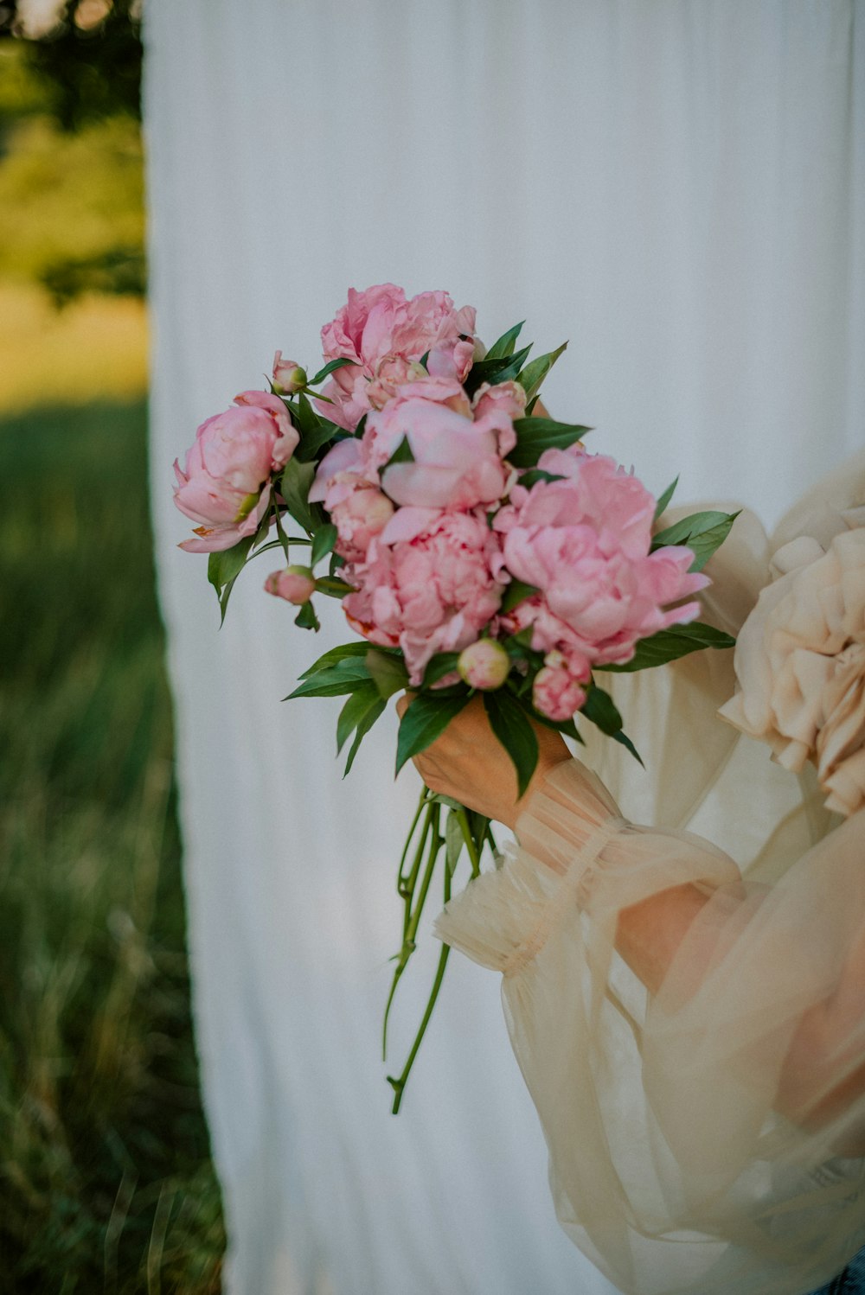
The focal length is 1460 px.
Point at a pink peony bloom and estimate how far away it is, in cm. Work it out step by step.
Position in the image: (593, 559)
Opposite edges: (541, 456), (632, 655)
Size in pixels = √((632 - 541)² + (655 - 456)²) = 219 px
True size ≈ 11.2 cm
Distance from the camera = focal length × true size / size in pixels = 1460 × 11.2 / 219 = 74.7 cm
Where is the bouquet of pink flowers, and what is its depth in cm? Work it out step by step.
Position in the image: (447, 549)
Opposite edges: (323, 329), (576, 737)
Size in pixels = √((576 - 323)² + (737 - 329)²) = 480 px
True size ≈ 25.5 cm
Distance from the camera = focal length × true size / size in pixels = 1460 × 25.5 / 480 = 77.6 cm
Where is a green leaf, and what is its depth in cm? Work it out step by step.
Position in the image: (672, 647)
Opposite edges: (594, 668), (723, 631)
Size in pixels = √((723 - 594)² + (668 - 631)²) = 134 px
True size ≈ 7.9 cm
Distance from the camera = focal length × true size / size in pixels = 1460 × 7.9 / 134 = 86.1 cm
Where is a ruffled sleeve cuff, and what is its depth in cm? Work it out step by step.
Position in the image: (570, 871)
Opposite edges: (435, 928), (689, 832)
Size in pixels = √((689 - 435)² + (928 - 832)²) = 272 px
True size ≈ 16.4 cm
Distance from the camera = focal length × true size / size in pixels = 1460 × 16.4 / 272 = 88.0 cm
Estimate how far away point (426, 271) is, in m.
1.255
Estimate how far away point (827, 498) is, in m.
0.948
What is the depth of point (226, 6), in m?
1.269
